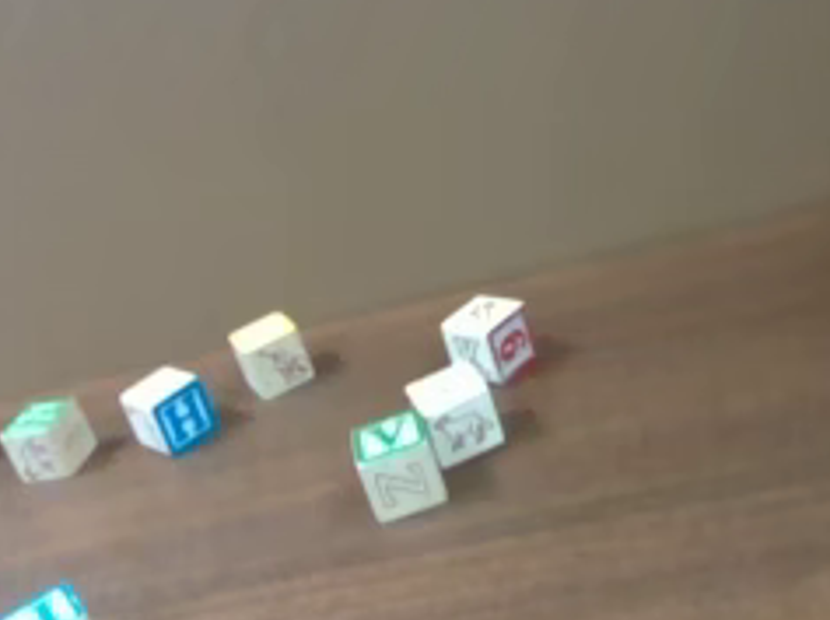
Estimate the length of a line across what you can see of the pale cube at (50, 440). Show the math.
Actual size ≈ 4.0 cm
Opposite edges: (12, 459), (87, 422)
Apparent size = √((87 - 12)² + (459 - 422)²) = 84 px
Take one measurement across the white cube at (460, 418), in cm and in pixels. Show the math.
Actual size ≈ 3.7 cm
Opposite edges: (440, 373), (476, 453)
Apparent size = √((476 - 440)² + (453 - 373)²) = 88 px
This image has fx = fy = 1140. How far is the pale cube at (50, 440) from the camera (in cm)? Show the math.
Distance from the camera = focal length · actual size / apparent size = 1140 · 4.0 / 84 = 54.3 cm
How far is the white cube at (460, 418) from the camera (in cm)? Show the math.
Distance from the camera = focal length · actual size / apparent size = 1140 · 3.7 / 88 = 47.9 cm
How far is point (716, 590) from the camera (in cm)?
36.8
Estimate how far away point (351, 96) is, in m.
0.603
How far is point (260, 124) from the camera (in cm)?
60.9
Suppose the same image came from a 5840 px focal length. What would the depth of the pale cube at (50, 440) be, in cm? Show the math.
Distance from the camera = focal length · actual size / apparent size = 5840 · 4.0 / 84 = 278.1 cm
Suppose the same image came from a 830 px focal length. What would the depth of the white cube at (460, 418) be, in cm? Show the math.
Distance from the camera = focal length · actual size / apparent size = 830 · 3.7 / 88 = 34.9 cm
